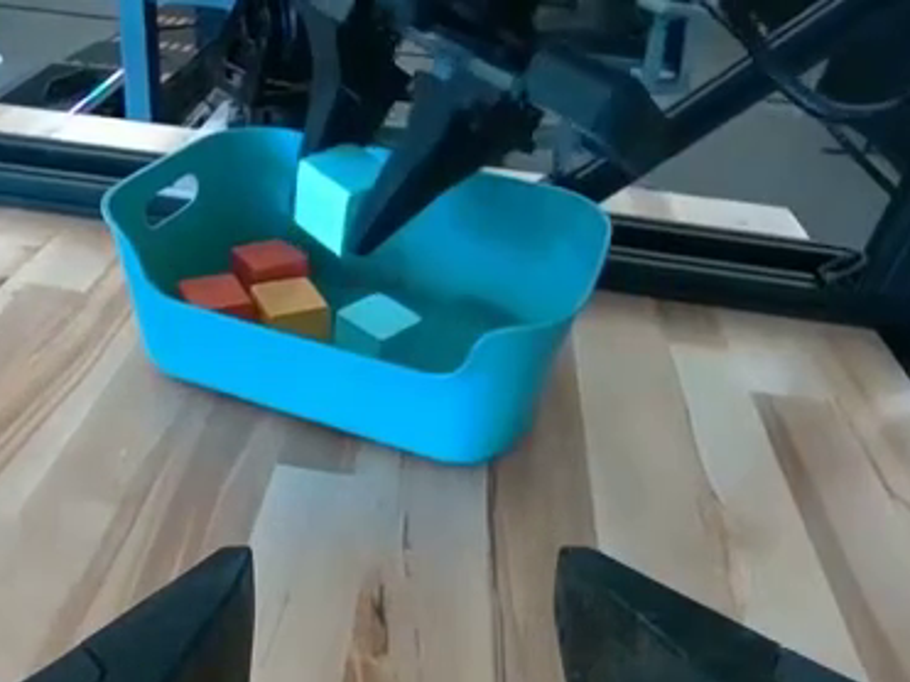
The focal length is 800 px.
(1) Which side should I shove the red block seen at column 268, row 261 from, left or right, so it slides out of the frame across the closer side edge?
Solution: right
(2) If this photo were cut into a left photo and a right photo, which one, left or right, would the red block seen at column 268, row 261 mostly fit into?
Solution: left
